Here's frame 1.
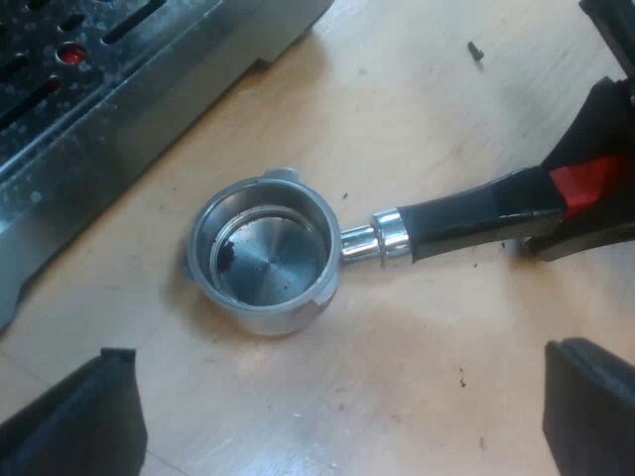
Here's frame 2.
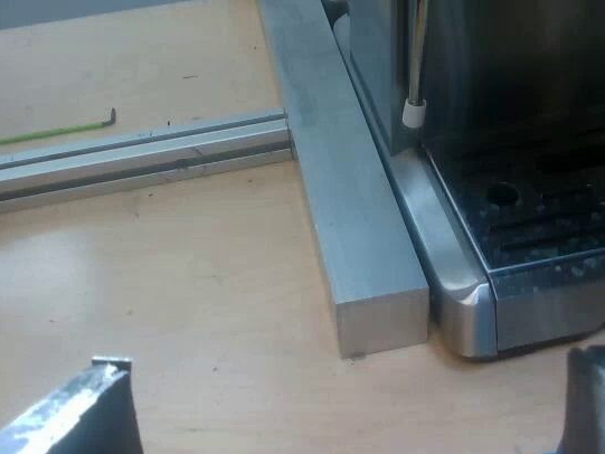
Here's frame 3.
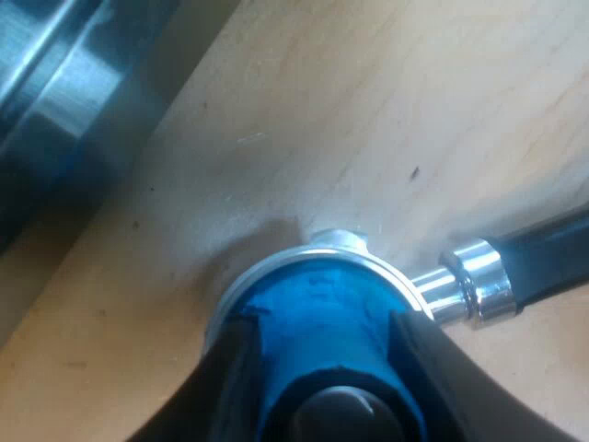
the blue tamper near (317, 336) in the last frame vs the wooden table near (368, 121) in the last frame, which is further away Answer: wooden table
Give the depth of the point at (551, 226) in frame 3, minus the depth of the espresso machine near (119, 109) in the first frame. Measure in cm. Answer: -7.8
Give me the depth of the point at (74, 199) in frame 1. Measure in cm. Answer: 22.8
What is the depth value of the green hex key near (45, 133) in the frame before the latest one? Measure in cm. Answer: 56.1
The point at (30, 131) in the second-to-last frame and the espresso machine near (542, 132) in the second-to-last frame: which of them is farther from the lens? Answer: point at (30, 131) in the second-to-last frame
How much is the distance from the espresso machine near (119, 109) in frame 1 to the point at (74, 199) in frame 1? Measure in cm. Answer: 3.8
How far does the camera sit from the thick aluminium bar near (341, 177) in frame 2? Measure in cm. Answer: 42.3
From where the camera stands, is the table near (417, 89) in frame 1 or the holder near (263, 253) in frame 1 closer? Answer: holder
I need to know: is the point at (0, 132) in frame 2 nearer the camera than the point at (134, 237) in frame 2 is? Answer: no
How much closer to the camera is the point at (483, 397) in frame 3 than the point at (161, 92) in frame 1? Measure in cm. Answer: 16.1
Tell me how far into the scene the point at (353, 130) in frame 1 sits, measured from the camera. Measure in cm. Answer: 32.2
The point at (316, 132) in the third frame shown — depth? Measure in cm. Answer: 15.8
